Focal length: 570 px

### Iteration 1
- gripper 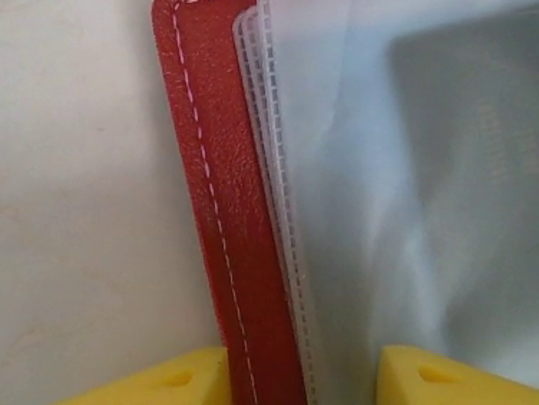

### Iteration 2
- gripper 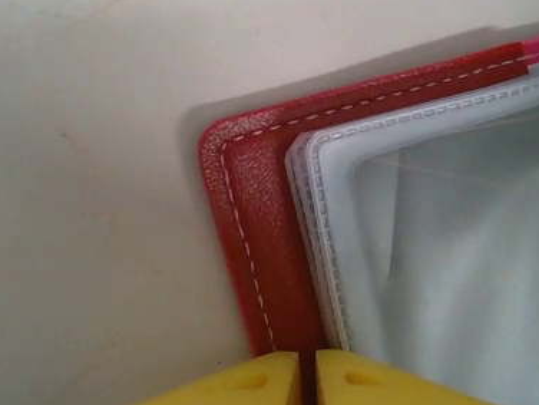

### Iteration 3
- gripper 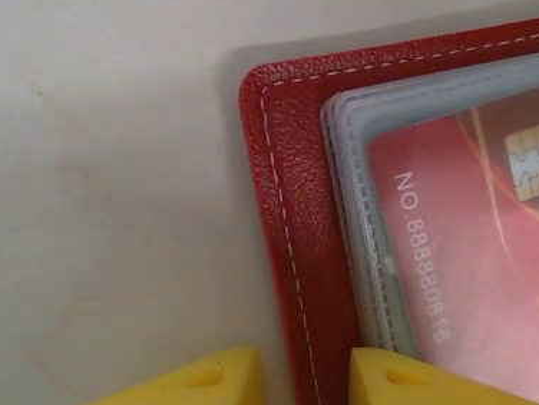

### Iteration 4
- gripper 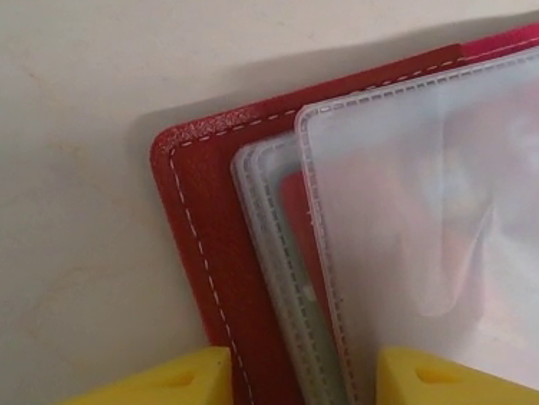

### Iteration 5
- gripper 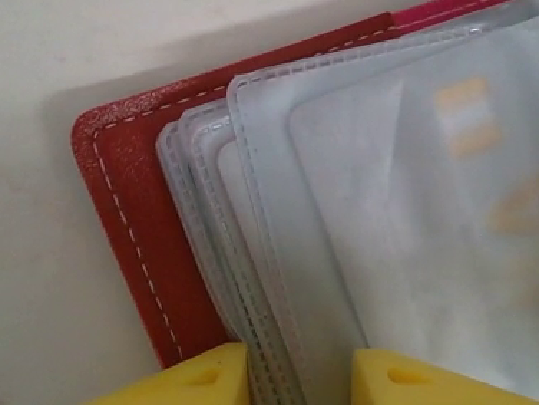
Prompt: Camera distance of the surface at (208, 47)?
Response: 9.5 cm.

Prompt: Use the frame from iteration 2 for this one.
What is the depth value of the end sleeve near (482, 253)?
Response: 9.5 cm.

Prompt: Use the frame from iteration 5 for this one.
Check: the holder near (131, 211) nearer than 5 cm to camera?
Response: No.

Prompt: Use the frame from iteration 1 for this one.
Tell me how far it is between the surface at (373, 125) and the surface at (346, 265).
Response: 2.4 cm.

